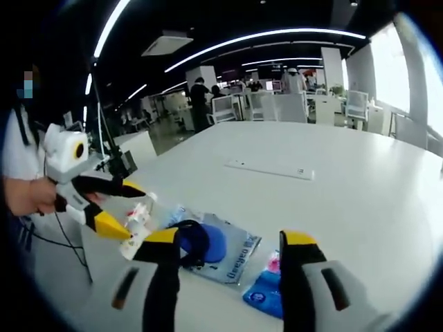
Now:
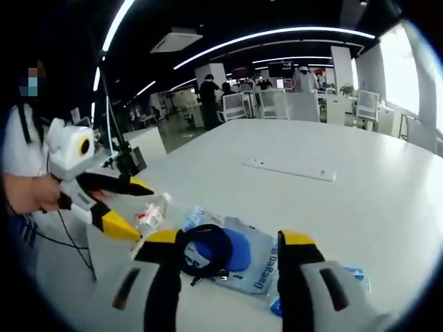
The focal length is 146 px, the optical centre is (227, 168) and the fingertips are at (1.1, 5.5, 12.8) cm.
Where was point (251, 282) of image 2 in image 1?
[225, 272]
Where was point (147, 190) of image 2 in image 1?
[139, 192]
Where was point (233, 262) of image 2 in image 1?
[209, 254]
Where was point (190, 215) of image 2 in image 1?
[173, 212]
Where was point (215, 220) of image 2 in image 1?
[195, 216]
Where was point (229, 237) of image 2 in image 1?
[207, 231]
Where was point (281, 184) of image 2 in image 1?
[260, 183]
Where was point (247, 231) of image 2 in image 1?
[223, 226]
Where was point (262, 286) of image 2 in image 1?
[234, 276]
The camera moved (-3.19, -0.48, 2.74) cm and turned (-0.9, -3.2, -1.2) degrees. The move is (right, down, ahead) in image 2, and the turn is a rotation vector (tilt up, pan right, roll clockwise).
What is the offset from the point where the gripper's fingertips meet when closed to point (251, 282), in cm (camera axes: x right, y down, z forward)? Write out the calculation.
In image 1: (225, 272)
Lens distortion: too large to triangulate
Depth by eye: about 16.5 cm
Right of the camera: about 3.6 cm
Down from the camera: about 17.1 cm
From the fingertips = (right, down, depth) - fingertips = (3.6, 17.1, 16.5) - (1.1, 5.5, 12.8) = (2.5, 11.6, 3.7) cm
Between the fingers? no
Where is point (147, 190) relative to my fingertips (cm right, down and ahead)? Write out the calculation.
In image 1: (139, 192)
Lens distortion: too large to triangulate
Depth by eye: about 21.9 cm
Right of the camera: about -13.7 cm
Down from the camera: about 3.8 cm
From the fingertips = (right, down, depth) - fingertips = (-13.7, 3.8, 21.9) - (1.1, 5.5, 12.8) = (-14.8, -1.7, 9.1) cm
Between the fingers? no
